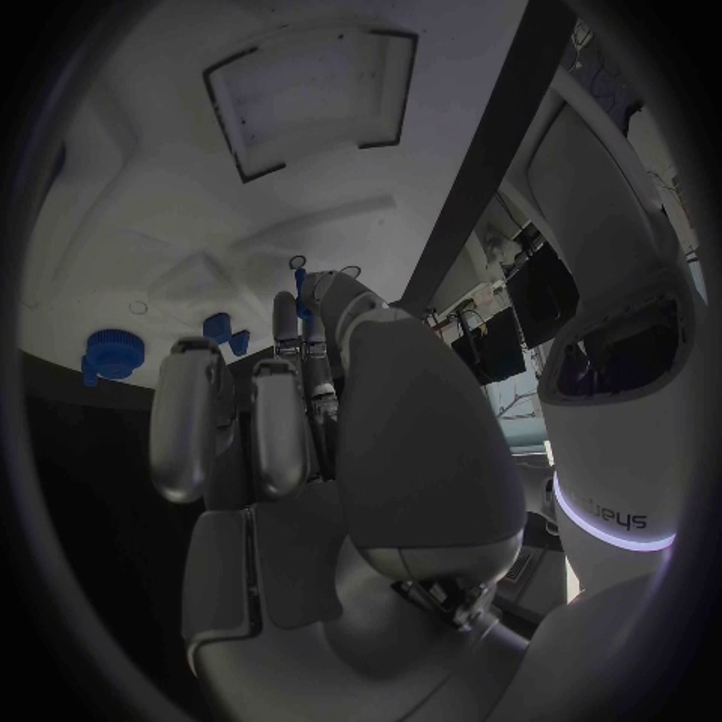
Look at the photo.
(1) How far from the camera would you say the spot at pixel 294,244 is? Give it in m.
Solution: 0.118
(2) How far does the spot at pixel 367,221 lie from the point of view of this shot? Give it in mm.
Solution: 125
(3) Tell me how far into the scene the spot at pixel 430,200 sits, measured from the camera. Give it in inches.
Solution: 5.0
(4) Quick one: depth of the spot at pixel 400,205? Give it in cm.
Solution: 12.5
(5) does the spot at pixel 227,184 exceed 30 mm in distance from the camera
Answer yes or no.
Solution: Yes
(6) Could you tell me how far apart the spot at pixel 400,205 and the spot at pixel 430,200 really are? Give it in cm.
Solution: 2.6
